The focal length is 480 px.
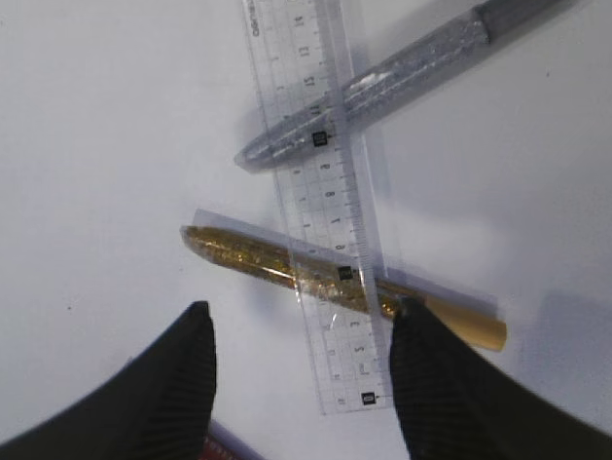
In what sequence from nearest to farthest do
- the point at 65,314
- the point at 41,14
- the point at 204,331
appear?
the point at 204,331 < the point at 41,14 < the point at 65,314

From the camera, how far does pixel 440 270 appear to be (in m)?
0.189

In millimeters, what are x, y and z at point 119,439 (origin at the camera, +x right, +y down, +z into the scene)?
(-25, 28, 66)

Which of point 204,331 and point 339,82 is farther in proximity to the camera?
point 339,82

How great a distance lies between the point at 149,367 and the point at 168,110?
13.0 cm

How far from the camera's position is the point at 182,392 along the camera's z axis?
0.091m

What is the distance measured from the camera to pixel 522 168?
0.177 meters

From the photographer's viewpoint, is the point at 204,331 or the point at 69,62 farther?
the point at 69,62

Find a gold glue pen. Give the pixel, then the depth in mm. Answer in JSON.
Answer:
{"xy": [256, 258], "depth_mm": 187}

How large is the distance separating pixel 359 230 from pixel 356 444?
93 millimetres

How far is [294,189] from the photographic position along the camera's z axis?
7.32 inches

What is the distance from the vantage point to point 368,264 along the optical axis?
189mm

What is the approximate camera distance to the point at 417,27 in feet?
0.564

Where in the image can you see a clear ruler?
(323, 192)

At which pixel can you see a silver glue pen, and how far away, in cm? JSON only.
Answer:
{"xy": [401, 79], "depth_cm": 16.6}

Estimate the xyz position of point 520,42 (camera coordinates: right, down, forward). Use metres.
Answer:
(0.076, -0.067, 0.169)

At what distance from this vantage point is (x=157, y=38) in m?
0.186

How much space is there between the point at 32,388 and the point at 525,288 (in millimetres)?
220

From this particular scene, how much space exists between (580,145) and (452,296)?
72mm

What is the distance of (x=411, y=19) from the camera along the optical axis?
0.563 feet
